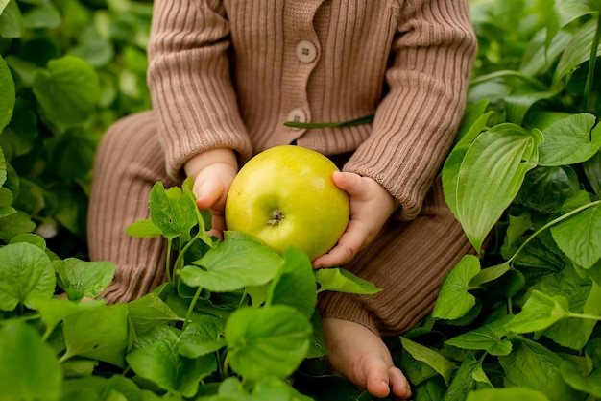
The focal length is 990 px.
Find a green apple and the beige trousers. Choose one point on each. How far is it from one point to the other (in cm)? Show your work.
Green apple: pixel (289, 200), depth: about 64.9 cm
Beige trousers: pixel (378, 262), depth: about 75.0 cm
Offset across the image: about 8.1 cm
Depth offset = 75.0 - 64.9 = 10.1 cm
Distance = sqrt(offset across the image^2 + depth offset^2) = sqrt(8.1^2 + 10.1^2) = 12.9 cm
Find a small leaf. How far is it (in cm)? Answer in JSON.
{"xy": [233, 265], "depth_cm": 60.5}
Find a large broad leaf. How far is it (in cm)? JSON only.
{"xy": [492, 177], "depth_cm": 66.9}
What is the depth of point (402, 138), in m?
0.72
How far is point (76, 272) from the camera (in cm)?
65.9
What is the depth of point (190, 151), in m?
0.72
